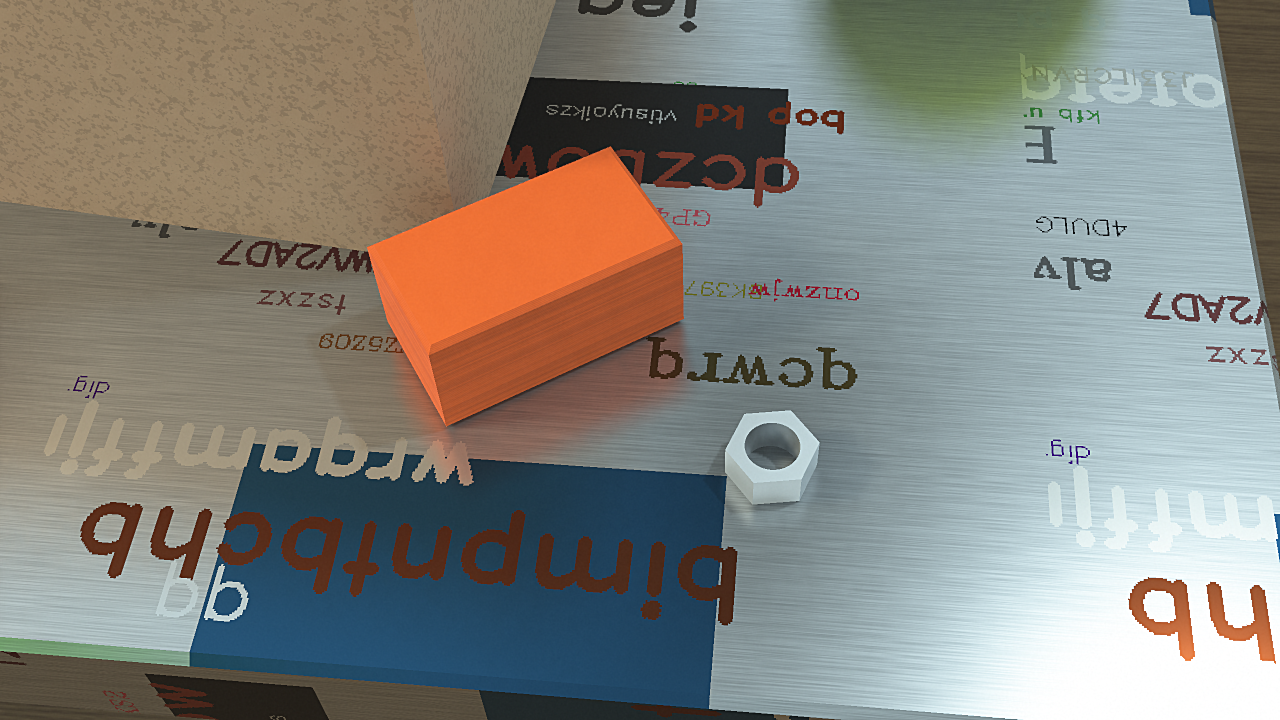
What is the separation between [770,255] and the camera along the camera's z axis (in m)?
0.335

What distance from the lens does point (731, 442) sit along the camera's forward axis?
0.972 feet

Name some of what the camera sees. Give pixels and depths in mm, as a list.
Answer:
- nut (776, 435): 302 mm

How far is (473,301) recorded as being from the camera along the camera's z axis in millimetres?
295

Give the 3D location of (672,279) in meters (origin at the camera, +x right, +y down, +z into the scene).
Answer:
(0.007, -0.017, 0.311)

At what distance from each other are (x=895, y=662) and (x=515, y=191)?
12.1 cm

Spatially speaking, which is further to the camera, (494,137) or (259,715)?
(494,137)

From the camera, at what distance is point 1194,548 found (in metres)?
0.289

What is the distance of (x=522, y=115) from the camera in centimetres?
36.3

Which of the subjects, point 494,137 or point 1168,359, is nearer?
point 1168,359

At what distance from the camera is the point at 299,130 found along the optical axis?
310 mm

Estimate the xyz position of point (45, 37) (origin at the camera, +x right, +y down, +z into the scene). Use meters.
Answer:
(-0.119, -0.064, 0.303)

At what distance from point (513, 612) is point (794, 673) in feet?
0.176

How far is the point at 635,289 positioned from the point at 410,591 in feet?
0.245

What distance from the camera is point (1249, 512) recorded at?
293mm

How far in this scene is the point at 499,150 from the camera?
35.2 centimetres

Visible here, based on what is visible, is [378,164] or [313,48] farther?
[378,164]

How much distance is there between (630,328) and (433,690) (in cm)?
8.5
